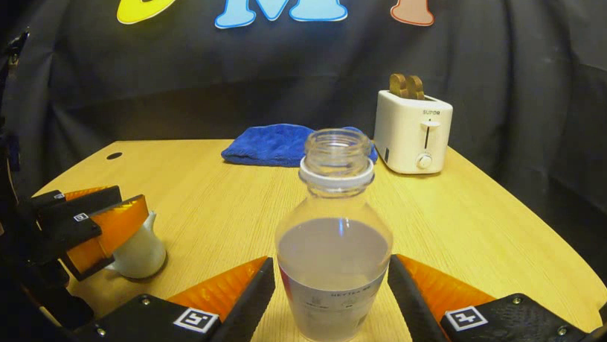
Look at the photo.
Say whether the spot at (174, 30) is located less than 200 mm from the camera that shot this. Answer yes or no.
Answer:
no
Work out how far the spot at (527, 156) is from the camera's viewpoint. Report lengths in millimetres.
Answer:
419 mm
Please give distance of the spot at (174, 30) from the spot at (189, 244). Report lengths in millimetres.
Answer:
618 mm
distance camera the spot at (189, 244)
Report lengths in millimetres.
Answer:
270 mm
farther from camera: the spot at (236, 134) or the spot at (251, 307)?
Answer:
the spot at (236, 134)
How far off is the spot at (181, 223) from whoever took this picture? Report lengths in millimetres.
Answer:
309 mm
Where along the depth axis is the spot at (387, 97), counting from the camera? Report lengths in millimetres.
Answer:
424 mm
